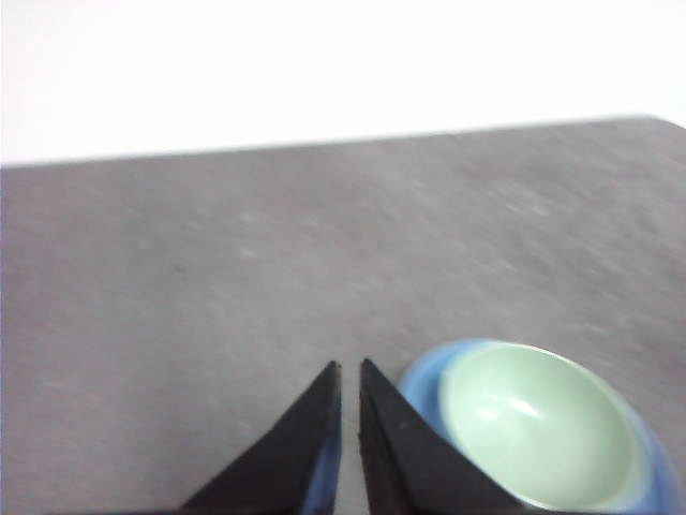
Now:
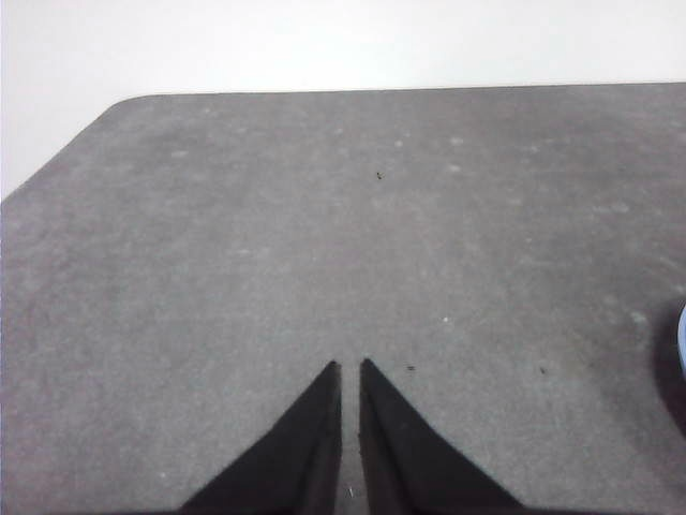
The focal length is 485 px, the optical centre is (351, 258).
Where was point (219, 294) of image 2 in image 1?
[32, 438]
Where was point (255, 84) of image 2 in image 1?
[40, 158]
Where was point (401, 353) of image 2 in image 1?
[204, 465]
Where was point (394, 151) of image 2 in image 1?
[193, 237]
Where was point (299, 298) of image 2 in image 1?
[111, 427]
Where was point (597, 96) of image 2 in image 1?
[365, 157]
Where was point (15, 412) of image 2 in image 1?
out of view
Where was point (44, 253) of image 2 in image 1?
out of view
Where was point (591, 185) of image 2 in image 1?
[355, 260]
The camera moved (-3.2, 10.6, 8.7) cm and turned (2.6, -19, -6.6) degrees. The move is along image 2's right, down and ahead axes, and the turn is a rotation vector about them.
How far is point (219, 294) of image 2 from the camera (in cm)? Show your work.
Same point in image 1: (32, 438)
Lens distortion: small
Corrected for the turn = (32, 438) rotated by (-2.6, 19, 6.6) degrees = (208, 411)
Parallax in y = 411 - 294 = 117 px
Pixels from centre = 411 - 258 = 153 px
Depth = (focal length * move down - pixels from centre * move ahead) / parallax = (485 * 10.6 - 153 * 8.7) / 117 = (5141 - 1331.1) / 117 = 3809.9 / 117 = 32.6 cm
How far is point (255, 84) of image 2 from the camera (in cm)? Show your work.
Same point in image 1: (40, 158)
Lens distortion: small
Corrected for the turn = (40, 158) rotated by (-2.6, 19, 6.6) degrees = (244, 171)
Parallax in y = 171 - 84 = 87 px
Pixels from centre = 171 - 258 = -87 px
Depth = (focal length * move down - pixels from centre * move ahead) / parallax = (485 * 10.6 - (-87) * 8.7) / 87 = (5141 - (-756.9)) / 87 = 5897.9 / 87 = 67.8 cm
